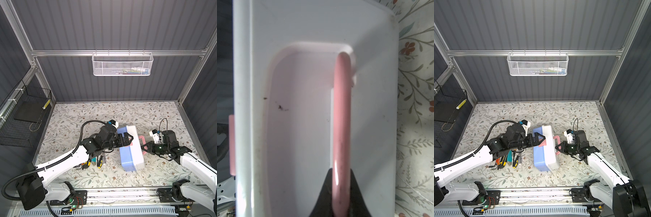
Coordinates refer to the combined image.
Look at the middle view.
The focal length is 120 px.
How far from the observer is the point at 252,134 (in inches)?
3.19

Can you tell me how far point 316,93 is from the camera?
9.1 centimetres

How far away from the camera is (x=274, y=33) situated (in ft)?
0.256

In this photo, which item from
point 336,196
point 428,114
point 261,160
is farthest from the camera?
point 428,114

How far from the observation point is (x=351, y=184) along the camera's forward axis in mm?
73

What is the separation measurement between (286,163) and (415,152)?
14.6 cm

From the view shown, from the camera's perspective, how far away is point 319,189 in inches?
3.78

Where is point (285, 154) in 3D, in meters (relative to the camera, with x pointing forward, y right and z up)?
(0.089, -0.027, -0.029)

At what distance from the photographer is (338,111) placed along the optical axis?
61mm

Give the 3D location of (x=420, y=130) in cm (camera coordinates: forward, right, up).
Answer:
(13.2, 11.3, -2.4)

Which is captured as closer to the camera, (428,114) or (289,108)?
(289,108)

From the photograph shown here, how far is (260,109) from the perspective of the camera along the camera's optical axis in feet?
0.267

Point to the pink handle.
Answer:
(342, 112)

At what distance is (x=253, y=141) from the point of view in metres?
0.081

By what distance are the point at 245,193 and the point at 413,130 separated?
0.549 ft

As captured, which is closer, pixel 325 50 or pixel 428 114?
pixel 325 50

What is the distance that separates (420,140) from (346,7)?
0.150 metres

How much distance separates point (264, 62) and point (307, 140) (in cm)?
5.5
